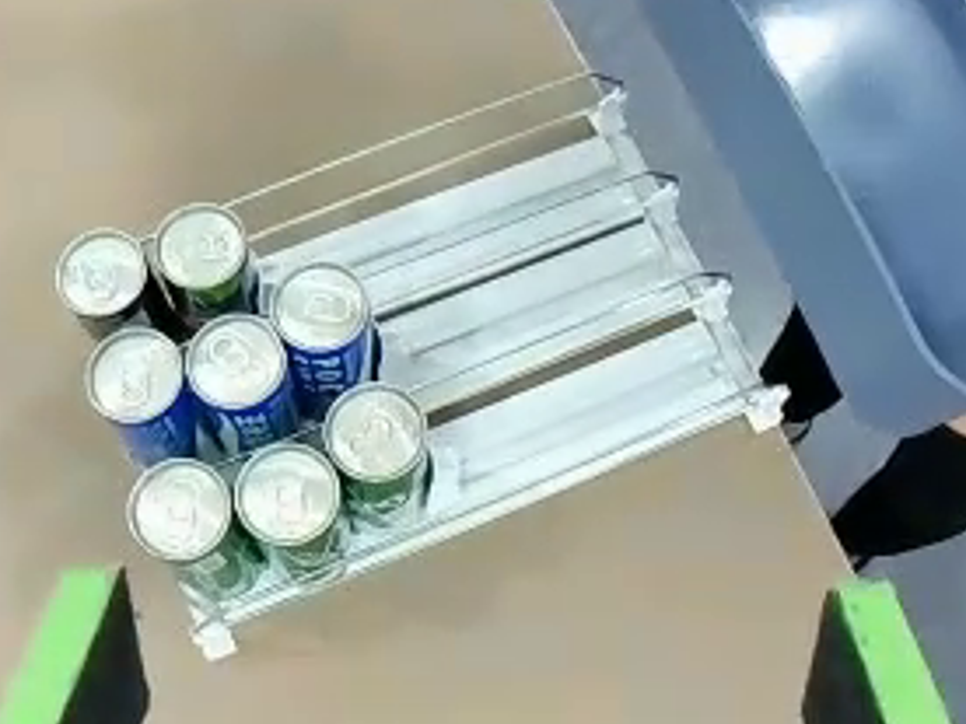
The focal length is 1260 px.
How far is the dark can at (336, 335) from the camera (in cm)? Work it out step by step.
Real span ≈ 4.5 cm
Edge pixels: (289, 350), (372, 324)
Span in the image = √((372 − 289)² + (350 − 324)²) = 87 px
Depth = focal length × real span / span in the image = 1260 × 4.5 / 87 = 65.2 cm
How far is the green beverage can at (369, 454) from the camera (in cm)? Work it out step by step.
Real span ≈ 4.8 cm
Edge pixels: (330, 454), (428, 454)
Span in the image = 428 − 330 = 98 px
Depth = focal length × real span / span in the image = 1260 × 4.8 / 98 = 61.7 cm
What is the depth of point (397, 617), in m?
0.719
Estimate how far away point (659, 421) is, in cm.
76.3
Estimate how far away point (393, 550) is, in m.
0.731
